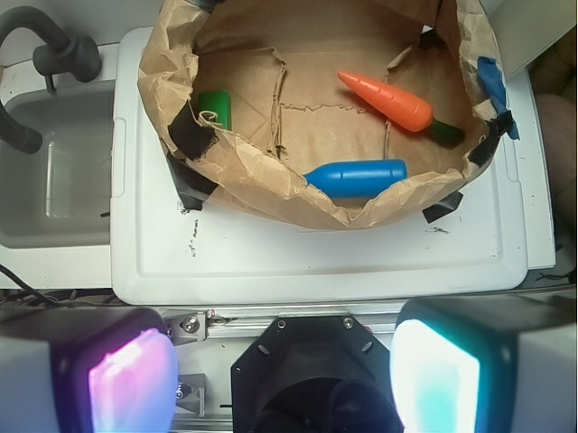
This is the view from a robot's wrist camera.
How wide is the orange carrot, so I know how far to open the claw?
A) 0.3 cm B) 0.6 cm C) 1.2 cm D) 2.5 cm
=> D
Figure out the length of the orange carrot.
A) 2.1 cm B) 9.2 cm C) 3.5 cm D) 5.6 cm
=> B
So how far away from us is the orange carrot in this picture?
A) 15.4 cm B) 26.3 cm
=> B
